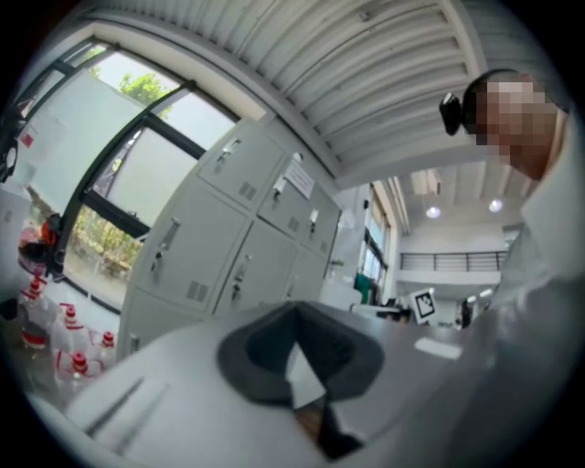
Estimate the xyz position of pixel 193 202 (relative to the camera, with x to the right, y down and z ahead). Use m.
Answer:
(-0.366, -0.117, 0.428)

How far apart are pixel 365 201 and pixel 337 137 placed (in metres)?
1.529

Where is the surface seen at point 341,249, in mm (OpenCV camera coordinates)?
(393, 127, 1107)

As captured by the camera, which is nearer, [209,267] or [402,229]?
[209,267]

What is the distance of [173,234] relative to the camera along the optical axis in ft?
1.245

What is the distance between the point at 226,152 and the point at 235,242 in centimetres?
39.1

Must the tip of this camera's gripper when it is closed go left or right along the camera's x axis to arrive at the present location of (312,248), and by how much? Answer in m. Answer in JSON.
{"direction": "right", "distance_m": 0.100}

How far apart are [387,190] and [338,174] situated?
3508 millimetres

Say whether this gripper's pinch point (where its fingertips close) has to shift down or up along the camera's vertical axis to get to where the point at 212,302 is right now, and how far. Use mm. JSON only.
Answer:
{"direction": "down", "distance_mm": 203}

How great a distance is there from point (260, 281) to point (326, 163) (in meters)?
1.694

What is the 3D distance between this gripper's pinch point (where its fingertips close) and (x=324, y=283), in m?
0.820

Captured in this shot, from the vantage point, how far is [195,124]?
0.968 metres

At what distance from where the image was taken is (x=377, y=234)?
4.311 meters

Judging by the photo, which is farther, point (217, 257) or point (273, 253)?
point (273, 253)

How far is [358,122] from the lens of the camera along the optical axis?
1.187m

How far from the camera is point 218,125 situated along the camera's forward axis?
1132mm

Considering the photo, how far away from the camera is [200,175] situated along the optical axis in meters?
0.444

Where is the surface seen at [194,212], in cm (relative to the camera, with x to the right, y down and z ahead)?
(-36.0, -8.0, 42.9)

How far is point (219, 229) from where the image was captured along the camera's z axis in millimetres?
491

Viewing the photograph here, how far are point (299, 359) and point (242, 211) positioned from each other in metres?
0.907

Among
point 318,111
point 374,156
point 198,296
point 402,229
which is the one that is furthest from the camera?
point 402,229

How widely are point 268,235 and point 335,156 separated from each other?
1695 millimetres

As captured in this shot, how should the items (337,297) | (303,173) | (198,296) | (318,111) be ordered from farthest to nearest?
(318,111)
(337,297)
(303,173)
(198,296)

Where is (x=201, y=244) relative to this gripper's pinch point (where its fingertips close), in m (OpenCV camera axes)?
(-0.343, -0.018, 0.333)

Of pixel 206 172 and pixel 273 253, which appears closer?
pixel 206 172

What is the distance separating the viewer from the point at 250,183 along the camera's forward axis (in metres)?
0.585

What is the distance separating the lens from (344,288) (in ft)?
3.210
